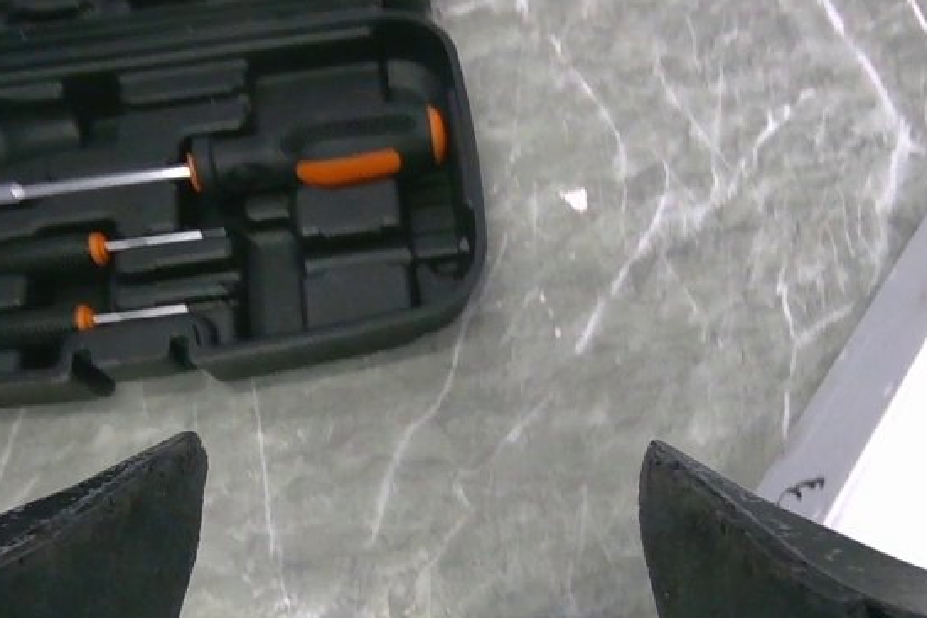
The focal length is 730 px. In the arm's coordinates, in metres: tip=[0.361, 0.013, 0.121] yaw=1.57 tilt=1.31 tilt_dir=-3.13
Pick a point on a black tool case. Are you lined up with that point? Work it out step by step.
Black tool case: pixel (68, 85)
Going straight down, the gripper lands at: (444, 550)
Error right in the image: about -0.158 m
Error up in the image: about 0.183 m
Image right, in the arm's axes = (cos(yaw), sin(yaw)) = (cos(1.57), sin(1.57)) = (0.001, 1.000)
Image up, in the arm's axes = (-sin(yaw), cos(yaw)) = (-1.000, 0.001)
Move = error right * image right + error up * image up = -0.158 * (0.001, 1.000) + 0.183 * (-1.000, 0.001) = (-0.183, -0.158) m
New position = tip + move = (0.361, 0.013) + (-0.183, -0.158) = (0.178, -0.145) m
Length of the move = sqrt((-0.183)^2 + (-0.158)^2) = 0.242 m
Lined up (within 0.02 m)? 0.242 >= 0.02, so no
